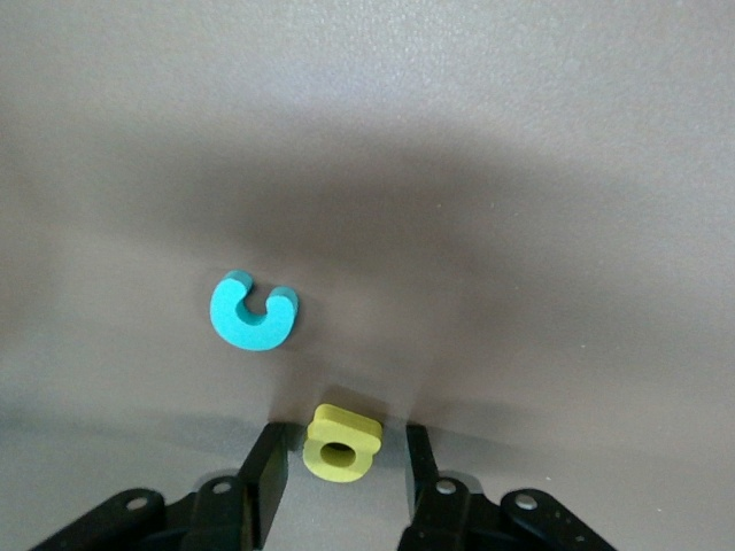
depth to the spot at pixel (238, 370):
14.7 cm
farther target (the spot at pixel (330, 295), the spot at pixel (502, 68)):
the spot at pixel (330, 295)
camera distance the spot at pixel (61, 524) minus the spot at pixel (526, 398):
2.8 cm
distance from camera to the spot at pixel (648, 313):
13.5 cm
the spot at pixel (308, 145) camera distance:
12.0 cm
